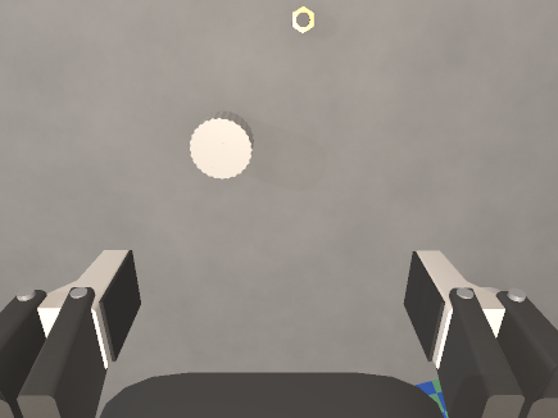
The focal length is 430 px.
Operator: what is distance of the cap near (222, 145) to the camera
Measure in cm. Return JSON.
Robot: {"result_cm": 35.1}
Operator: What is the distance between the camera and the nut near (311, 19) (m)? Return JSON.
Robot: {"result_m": 0.334}
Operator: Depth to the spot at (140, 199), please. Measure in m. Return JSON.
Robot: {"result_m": 0.401}
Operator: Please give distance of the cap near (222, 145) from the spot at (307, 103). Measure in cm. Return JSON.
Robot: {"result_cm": 8.0}
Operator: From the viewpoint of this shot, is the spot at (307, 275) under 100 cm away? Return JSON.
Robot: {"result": true}
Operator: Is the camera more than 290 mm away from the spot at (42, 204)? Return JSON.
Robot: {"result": true}
